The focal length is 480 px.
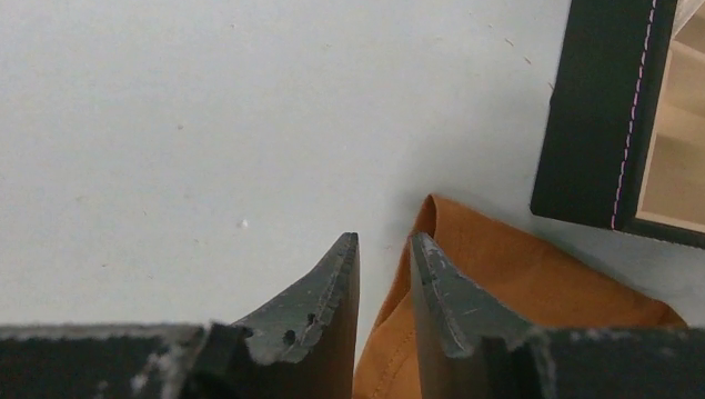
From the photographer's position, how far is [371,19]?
0.169 metres

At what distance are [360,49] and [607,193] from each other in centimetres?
10.0

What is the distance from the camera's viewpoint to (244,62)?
0.520 feet

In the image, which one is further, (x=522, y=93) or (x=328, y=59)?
(x=522, y=93)

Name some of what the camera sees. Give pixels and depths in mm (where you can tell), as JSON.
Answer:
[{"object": "brown underwear", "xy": [489, 280]}, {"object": "box", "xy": [602, 75], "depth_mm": 169}]

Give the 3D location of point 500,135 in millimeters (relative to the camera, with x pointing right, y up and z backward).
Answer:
(60, 26, -188)

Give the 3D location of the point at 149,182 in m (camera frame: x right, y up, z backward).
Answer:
(-0.063, 0.005, -0.154)

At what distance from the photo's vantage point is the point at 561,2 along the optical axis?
19.1cm

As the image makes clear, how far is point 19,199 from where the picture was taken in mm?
144

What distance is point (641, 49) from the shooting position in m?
0.154

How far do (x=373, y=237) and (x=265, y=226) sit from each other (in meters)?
0.039

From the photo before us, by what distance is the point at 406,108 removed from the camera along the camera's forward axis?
0.577ft

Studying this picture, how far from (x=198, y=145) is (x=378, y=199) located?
64 mm

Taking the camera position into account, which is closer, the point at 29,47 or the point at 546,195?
the point at 29,47

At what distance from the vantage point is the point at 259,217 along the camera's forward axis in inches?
6.47

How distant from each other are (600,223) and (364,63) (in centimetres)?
10.0

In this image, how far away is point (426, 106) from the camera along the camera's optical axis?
0.178 m

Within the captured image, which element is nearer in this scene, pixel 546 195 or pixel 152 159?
pixel 152 159
